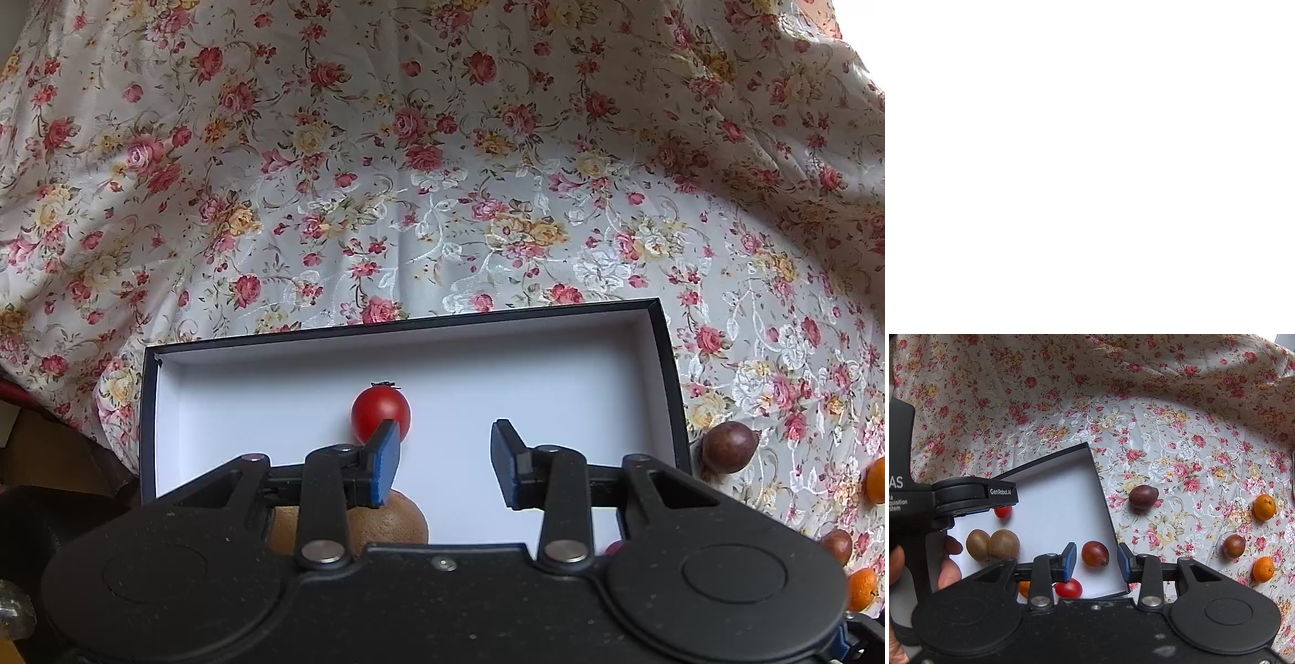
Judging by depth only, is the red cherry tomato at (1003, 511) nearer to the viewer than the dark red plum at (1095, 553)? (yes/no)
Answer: No
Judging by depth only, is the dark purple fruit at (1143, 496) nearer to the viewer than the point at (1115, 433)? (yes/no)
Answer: Yes
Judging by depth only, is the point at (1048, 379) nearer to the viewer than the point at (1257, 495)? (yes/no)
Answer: No
